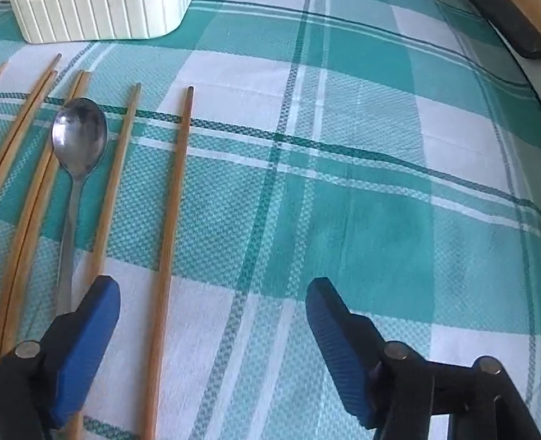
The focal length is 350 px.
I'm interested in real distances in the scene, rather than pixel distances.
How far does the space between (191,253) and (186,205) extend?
0.089 feet

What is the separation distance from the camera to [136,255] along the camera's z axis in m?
0.156

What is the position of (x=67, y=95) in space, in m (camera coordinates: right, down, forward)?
(-0.142, -0.088, 0.203)

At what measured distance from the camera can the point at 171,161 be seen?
0.185 m

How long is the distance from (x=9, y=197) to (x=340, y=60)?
256 mm

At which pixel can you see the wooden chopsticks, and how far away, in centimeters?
(168,216), 16.7 centimeters

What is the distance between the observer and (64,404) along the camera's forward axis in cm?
5.9

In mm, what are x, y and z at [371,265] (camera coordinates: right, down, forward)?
(51, 23, 169)

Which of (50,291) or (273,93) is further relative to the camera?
(273,93)

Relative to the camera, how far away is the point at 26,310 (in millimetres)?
132

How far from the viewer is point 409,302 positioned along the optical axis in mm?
161

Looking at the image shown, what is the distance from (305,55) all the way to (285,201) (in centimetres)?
13.8

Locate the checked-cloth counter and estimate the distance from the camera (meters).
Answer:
[386, 193], 0.192 meters

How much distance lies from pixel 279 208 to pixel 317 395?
94mm

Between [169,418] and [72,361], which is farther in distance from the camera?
[169,418]

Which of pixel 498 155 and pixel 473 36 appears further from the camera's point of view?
pixel 473 36

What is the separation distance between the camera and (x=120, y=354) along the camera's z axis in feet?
0.433

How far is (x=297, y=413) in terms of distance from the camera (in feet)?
0.430

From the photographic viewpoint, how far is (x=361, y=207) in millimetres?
185
